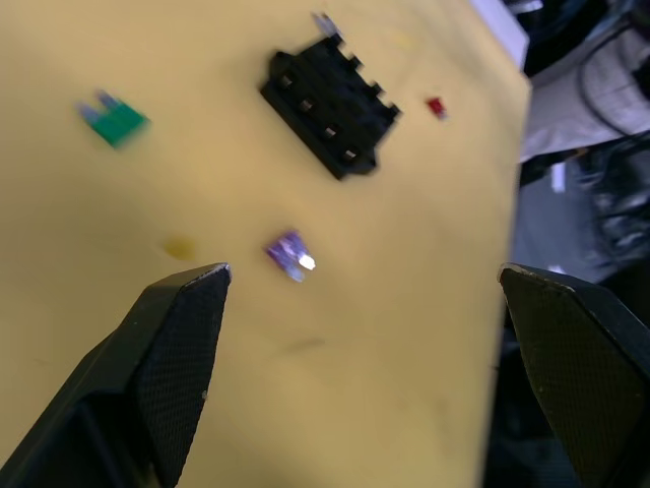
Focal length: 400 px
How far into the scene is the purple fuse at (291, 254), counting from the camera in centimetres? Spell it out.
Eighteen centimetres.
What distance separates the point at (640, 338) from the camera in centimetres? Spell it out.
Six centimetres.
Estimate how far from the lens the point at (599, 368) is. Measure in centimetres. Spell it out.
Seven centimetres.
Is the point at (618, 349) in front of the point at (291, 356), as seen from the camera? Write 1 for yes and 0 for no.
1
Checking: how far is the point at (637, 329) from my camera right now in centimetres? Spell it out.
Seven centimetres.
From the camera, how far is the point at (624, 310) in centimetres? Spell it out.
Seven centimetres.
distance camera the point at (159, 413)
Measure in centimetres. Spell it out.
Six centimetres.
